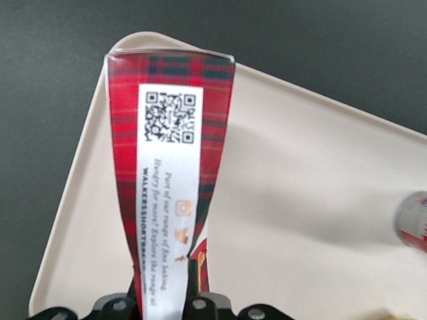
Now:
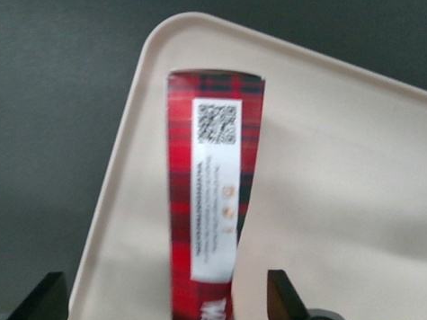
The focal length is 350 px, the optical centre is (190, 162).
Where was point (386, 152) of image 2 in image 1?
[313, 154]
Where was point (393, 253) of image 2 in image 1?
[319, 240]
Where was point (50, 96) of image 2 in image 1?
[25, 98]
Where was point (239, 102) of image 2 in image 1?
moved
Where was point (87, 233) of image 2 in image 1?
[55, 217]
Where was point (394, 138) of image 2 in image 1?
[320, 143]
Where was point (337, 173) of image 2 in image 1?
[272, 171]
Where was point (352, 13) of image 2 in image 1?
[286, 35]
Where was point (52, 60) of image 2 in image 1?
[27, 67]
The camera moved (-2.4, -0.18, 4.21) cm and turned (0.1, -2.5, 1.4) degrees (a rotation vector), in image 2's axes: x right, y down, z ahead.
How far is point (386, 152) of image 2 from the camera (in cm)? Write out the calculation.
In image 1: (313, 154)
Lens distortion: small
Corrected for the turn = (313, 154) rotated by (-0.1, 2.5, -1.4) degrees = (330, 151)
Shift in x = 330 - 386 = -56 px
Pixels from centre = 330 - 190 = 140 px
Depth = (focal length · move right - pixels from centre · move ahead) / shift = (350 · (-2.4) - 140 · 4.21) / (-56) = (-840 - 589.4) / (-56) = -1429.4 / (-56) = 25.5 cm
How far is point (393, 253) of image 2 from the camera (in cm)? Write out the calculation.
In image 1: (319, 240)
Lens distortion: small
Corrected for the turn = (319, 240) rotated by (-0.1, 2.5, -1.4) degrees = (339, 239)
Shift in x = 339 - 393 = -54 px
Pixels from centre = 339 - 190 = 149 px
Depth = (focal length · move right - pixels from centre · move ahead) / shift = (350 · (-2.4) - 149 · 4.21) / (-54) = (-840 - 627.29) / (-54) = -1467.29 / (-54) = 27.2 cm
